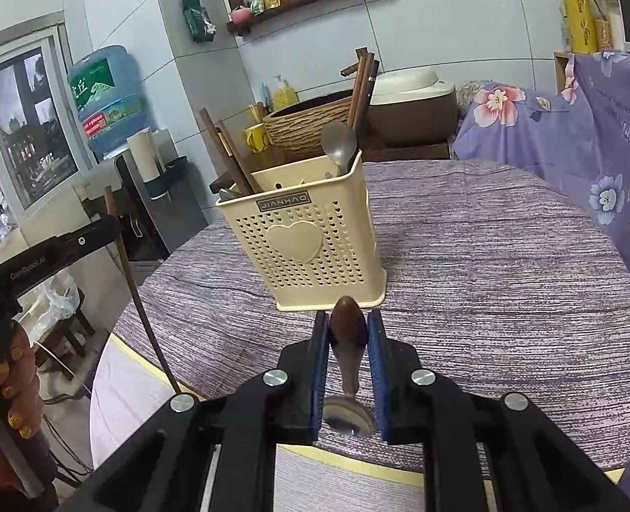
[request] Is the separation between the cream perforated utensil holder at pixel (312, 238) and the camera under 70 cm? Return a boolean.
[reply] true
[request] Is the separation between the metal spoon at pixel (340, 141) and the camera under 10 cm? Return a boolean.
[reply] false
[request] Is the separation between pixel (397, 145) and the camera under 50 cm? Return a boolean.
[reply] false
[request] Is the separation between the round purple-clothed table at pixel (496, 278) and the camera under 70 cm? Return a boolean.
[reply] true
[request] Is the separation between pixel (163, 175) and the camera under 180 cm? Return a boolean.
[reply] true
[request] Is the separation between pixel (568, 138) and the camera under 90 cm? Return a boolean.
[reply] true
